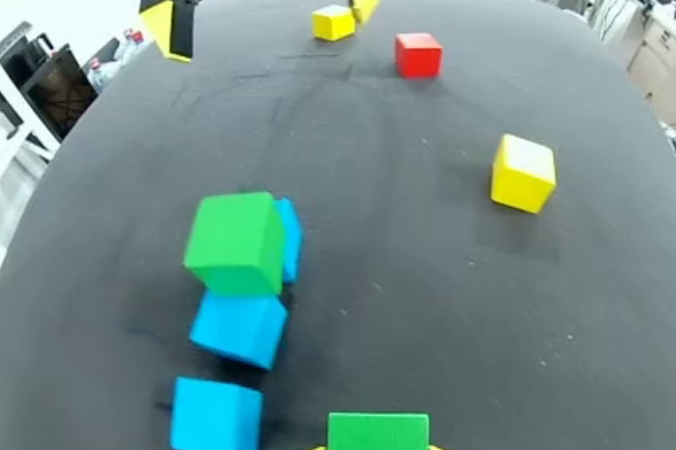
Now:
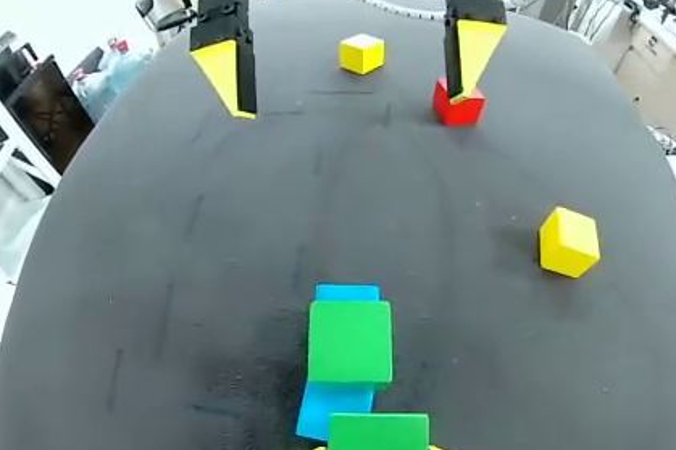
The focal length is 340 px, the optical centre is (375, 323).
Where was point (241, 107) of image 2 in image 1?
[172, 50]
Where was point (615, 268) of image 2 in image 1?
[586, 209]
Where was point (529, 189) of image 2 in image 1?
[488, 130]
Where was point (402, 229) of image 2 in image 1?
[344, 165]
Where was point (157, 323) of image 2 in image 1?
[117, 260]
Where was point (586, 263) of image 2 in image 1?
[542, 192]
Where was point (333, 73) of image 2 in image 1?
[305, 41]
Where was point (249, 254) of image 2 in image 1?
[200, 194]
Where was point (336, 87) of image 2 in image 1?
[304, 52]
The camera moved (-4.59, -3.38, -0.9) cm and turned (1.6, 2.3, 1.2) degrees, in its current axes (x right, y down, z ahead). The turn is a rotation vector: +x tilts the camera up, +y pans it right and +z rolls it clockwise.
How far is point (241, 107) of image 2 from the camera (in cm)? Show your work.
In image 1: (172, 50)
Lens distortion: too large to triangulate
Depth by eye ~ 11.1 cm
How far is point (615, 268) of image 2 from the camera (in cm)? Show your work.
In image 1: (586, 209)
Lens distortion: too large to triangulate
Depth by eye ~ 20.7 cm
